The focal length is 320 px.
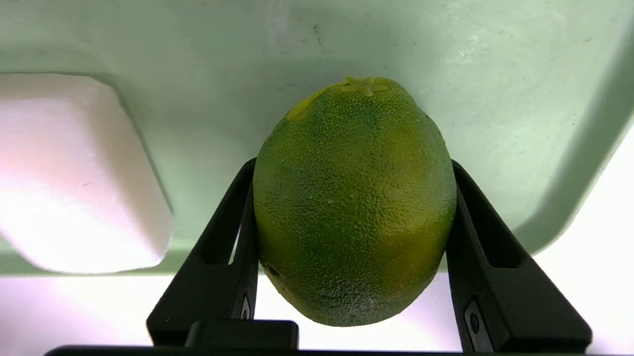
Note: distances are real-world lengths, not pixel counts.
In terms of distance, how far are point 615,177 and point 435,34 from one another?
0.360 ft

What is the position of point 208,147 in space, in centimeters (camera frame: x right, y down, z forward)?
(-4.7, -1.4, 13.5)

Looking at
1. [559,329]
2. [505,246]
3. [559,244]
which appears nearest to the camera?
[559,329]

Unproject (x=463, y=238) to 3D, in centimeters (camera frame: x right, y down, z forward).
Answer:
(4.1, 1.7, 9.0)

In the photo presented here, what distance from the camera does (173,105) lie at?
0.124m

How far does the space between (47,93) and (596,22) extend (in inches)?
6.87

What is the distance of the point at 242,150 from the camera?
0.444 ft

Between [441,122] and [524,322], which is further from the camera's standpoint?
[441,122]

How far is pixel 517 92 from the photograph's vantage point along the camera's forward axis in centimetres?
11.8

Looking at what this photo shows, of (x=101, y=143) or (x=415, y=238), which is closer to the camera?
(x=415, y=238)

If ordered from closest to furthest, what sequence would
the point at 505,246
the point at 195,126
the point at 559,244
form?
1. the point at 505,246
2. the point at 195,126
3. the point at 559,244

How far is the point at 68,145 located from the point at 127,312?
160mm

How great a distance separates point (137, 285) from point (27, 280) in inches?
2.66

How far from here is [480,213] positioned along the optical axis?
9.8cm

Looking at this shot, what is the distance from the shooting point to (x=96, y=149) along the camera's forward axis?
105 mm

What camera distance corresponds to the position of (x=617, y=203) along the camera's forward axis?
15.0 cm

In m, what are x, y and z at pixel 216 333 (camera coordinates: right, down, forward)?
(-0.020, 0.030, 0.061)

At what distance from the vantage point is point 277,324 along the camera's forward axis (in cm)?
6.3

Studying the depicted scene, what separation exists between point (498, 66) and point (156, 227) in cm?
14.8

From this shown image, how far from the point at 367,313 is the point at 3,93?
5.04 inches

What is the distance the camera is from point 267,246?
0.093 metres

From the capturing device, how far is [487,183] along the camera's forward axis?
0.470 feet

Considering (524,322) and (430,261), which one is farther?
(430,261)
